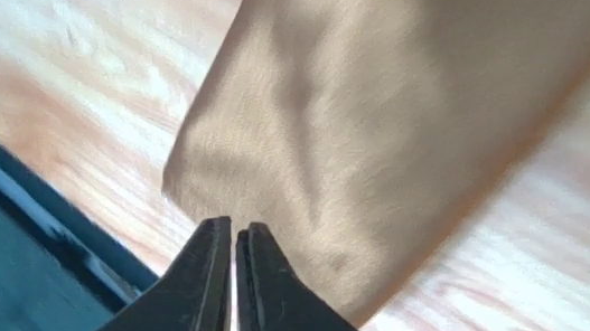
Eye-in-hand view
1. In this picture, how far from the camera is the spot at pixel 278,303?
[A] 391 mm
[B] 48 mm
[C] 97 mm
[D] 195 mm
C
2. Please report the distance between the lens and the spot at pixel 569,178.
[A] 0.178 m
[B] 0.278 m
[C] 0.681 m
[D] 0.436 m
A
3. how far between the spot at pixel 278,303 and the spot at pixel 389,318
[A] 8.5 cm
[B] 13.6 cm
B
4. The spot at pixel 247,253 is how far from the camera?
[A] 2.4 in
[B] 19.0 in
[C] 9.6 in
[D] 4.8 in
D
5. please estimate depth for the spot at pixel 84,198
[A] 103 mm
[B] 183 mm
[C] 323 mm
C
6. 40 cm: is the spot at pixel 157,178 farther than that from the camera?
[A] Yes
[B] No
B
